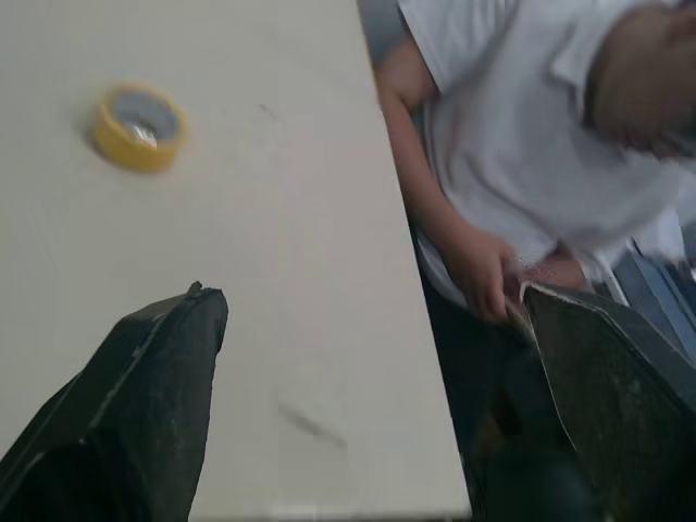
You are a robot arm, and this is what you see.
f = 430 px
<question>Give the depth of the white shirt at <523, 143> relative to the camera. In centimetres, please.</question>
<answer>59 centimetres</answer>
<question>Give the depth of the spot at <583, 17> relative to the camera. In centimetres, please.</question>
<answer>53 centimetres</answer>
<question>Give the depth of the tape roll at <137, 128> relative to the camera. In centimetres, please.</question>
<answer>22 centimetres</answer>
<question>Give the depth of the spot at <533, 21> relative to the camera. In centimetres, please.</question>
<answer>55 centimetres</answer>
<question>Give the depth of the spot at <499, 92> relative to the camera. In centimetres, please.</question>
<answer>58 centimetres</answer>
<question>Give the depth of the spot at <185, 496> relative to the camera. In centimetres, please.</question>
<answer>7 centimetres</answer>
